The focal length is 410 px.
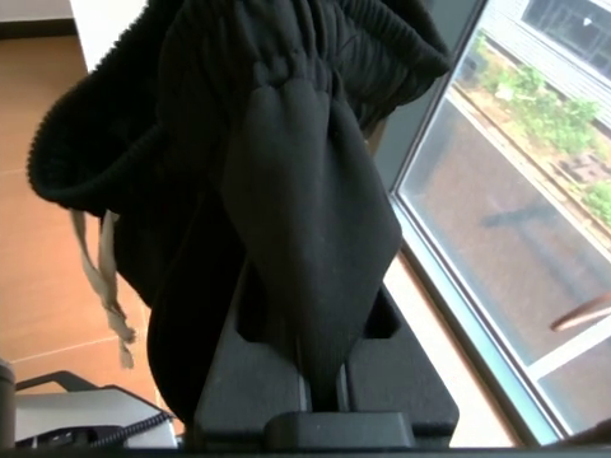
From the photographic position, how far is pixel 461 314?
1.38m

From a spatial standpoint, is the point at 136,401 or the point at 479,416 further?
the point at 479,416

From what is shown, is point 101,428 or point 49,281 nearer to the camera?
point 101,428

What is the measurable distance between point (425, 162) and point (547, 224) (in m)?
0.51

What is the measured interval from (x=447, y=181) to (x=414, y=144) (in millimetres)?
205

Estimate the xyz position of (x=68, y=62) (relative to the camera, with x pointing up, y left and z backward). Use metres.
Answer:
(0.857, 1.220, -1.995)

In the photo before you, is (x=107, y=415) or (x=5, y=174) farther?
(x=5, y=174)

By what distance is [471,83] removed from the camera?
123.1 centimetres

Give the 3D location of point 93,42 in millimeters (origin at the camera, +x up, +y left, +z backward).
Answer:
(706, 800, -1474)

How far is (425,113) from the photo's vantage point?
57.63 inches

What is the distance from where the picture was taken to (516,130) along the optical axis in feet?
3.68

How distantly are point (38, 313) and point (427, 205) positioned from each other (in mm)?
1348

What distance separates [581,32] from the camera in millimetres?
917

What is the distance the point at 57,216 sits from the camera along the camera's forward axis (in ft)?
4.55

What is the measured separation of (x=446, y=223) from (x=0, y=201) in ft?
5.20

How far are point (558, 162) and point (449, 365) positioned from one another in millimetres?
662

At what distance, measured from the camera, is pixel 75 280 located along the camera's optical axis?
4.114 ft

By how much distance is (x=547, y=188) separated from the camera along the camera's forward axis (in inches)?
42.01

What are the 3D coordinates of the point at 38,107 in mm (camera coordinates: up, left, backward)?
(547, 1197, -1730)

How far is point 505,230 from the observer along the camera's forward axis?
4.014ft

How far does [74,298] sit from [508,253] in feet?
4.30
